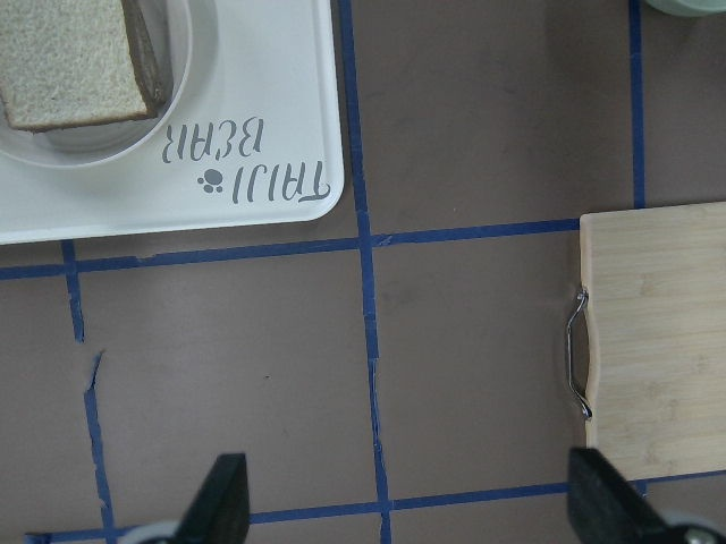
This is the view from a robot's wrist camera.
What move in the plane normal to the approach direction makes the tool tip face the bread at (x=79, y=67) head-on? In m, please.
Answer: 0.220 m left, then 0.181 m up
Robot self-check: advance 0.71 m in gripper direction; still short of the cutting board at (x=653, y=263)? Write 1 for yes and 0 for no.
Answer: 0
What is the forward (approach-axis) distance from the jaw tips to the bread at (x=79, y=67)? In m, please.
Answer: 0.242 m
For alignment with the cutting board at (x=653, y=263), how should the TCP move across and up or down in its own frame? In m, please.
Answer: 0.230 m right, then 0.033 m up
